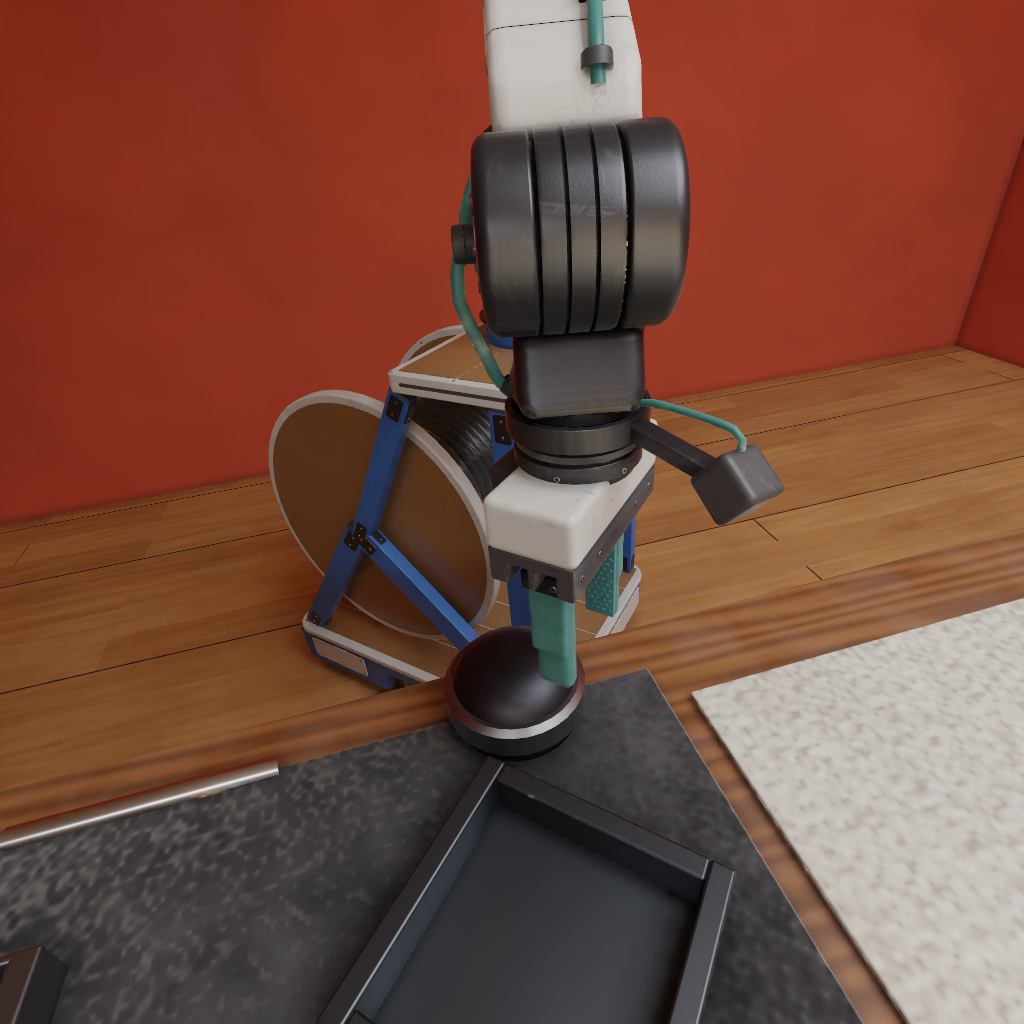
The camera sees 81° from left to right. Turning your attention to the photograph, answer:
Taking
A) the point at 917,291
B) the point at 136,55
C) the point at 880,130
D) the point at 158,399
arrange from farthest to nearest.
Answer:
the point at 917,291 → the point at 880,130 → the point at 158,399 → the point at 136,55

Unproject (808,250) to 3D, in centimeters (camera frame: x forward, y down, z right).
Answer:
(255.1, -112.3, 127.3)

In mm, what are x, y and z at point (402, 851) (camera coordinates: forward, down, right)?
(356, 204, -66)

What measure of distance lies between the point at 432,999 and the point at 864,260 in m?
3.159

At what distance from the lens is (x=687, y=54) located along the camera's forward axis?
80.90 inches

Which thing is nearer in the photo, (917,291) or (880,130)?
(880,130)

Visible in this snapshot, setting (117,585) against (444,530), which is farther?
(117,585)

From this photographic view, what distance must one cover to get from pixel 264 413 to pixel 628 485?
89.82 inches

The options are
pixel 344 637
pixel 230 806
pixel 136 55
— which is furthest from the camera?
pixel 136 55

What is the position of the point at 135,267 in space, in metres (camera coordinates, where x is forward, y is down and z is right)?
(1.960, -0.806, -1.242)

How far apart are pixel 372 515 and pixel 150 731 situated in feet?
2.759

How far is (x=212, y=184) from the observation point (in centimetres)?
189.9

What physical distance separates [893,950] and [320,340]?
7.547 ft

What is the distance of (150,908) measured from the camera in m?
0.341

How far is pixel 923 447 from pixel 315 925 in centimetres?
253.6

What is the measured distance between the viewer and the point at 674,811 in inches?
14.31

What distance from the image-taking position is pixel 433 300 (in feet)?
7.408

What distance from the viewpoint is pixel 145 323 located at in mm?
2050

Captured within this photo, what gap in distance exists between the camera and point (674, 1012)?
0.258m

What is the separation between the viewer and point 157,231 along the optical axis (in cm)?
192.5

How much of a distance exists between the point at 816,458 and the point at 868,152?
130.5 cm

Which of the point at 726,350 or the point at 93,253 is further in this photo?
the point at 726,350

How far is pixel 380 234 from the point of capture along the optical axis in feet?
6.877
